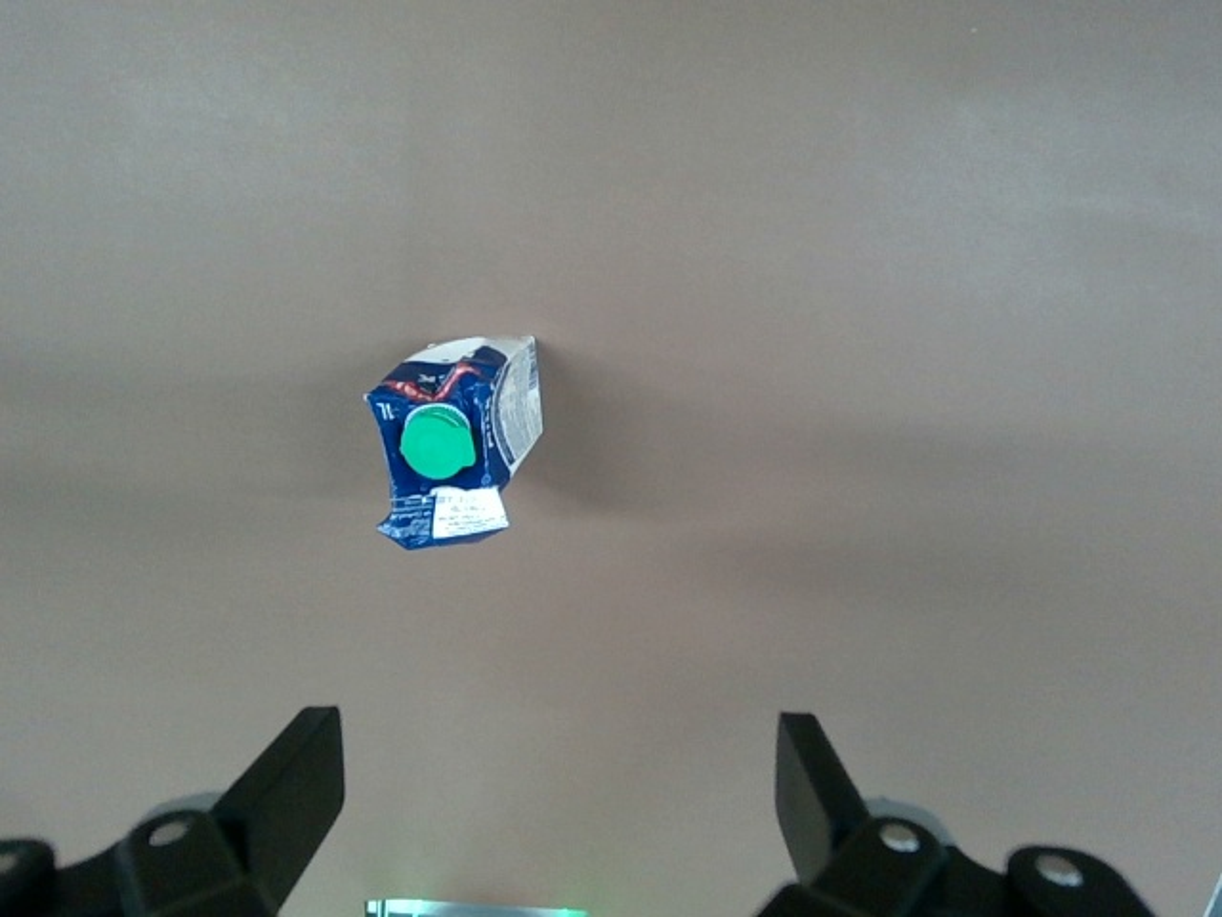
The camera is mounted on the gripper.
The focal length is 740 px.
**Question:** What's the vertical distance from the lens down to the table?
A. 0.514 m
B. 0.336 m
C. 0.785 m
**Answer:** A

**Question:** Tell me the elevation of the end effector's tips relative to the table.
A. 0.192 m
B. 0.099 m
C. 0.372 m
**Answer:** C

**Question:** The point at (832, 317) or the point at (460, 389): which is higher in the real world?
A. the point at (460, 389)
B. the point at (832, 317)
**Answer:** A

